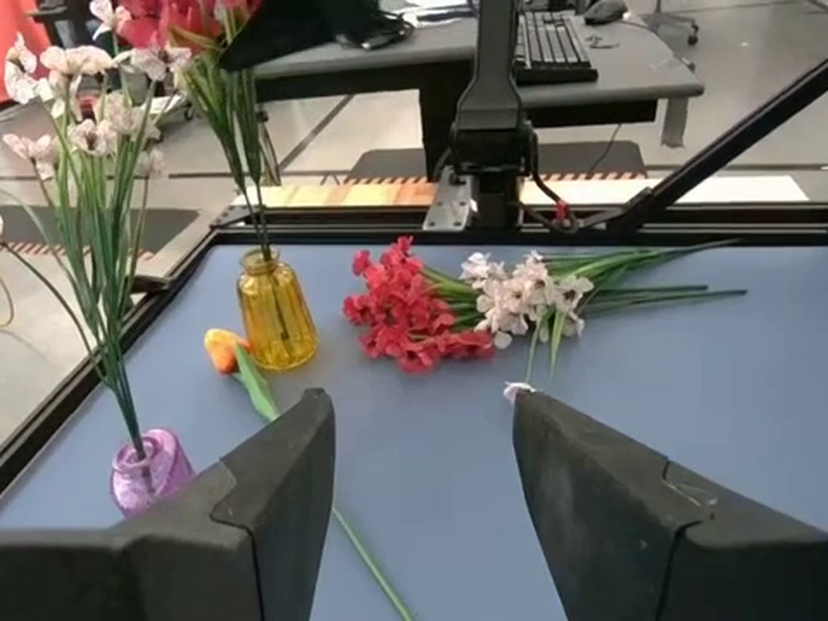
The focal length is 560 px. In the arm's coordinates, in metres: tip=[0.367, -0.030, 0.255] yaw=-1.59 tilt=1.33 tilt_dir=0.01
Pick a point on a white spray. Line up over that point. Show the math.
White spray: pixel (85, 128)
Where the gripper would land: below the picture
Offset right in the picture ≈ -0.191 m
Offset up in the picture ≈ 0.265 m
Picture right, in the arm's axes = (cos(yaw), sin(yaw)) = (cos(-1.59), sin(-1.59)) = (-0.019, -1.000)
Picture up, in the arm's axes = (-sin(yaw), cos(yaw)) = (1.000, -0.019)
Move = offset right × picture right + offset up × picture up = -0.191 × (-0.019, -1.000) + 0.265 × (1.000, -0.019) = (0.269, 0.186) m
Goal = tip + move = (0.367, -0.030) + (0.269, 0.186) = (0.636, 0.156) m
Length of the move = √(0.269² + 0.186²) = 0.327 m
Already lined up (within 0.02 m)? 0.327 ≥ 0.02, so no
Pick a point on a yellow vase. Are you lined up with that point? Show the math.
Yellow vase: pixel (278, 311)
Where the gripper would land: below the picture
Offset right in the picture ≈ -0.117 m
Offset up in the picture ≈ 0.335 m
Picture right, in the arm's axes = (cos(yaw), sin(yaw)) = (cos(-1.59), sin(-1.59)) = (-0.019, -1.000)
Picture up, in the arm's axes = (-sin(yaw), cos(yaw)) = (1.000, -0.019)
Move = offset right × picture right + offset up × picture up = -0.117 × (-0.019, -1.000) + 0.335 × (1.000, -0.019) = (0.337, 0.111) m
Goal = tip + move = (0.367, -0.030) + (0.337, 0.111) = (0.704, 0.081) m
Length of the move = √(0.337² + 0.111²) = 0.355 m
Lined up (within 0.02 m)? 0.355 ≥ 0.02, so no
